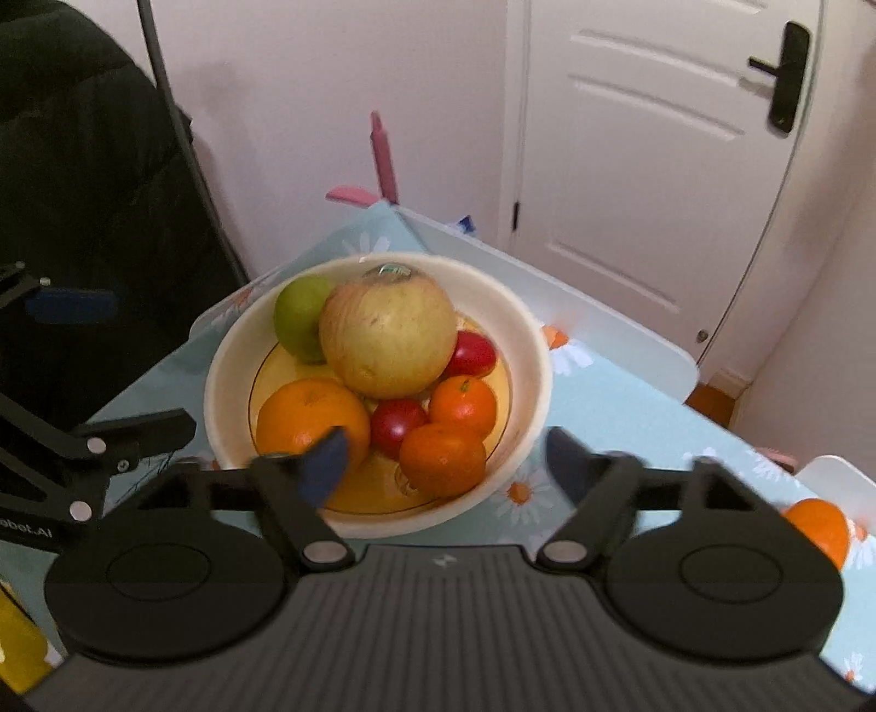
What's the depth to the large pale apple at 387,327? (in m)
Close to 0.183 m.

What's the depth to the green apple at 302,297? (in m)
Close to 0.230 m.

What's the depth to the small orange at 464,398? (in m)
Close to 0.205 m.

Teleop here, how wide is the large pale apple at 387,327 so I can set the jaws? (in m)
Somewhere near 0.068 m.

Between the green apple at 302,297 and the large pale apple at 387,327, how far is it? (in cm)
Straight line: 7.8 cm.

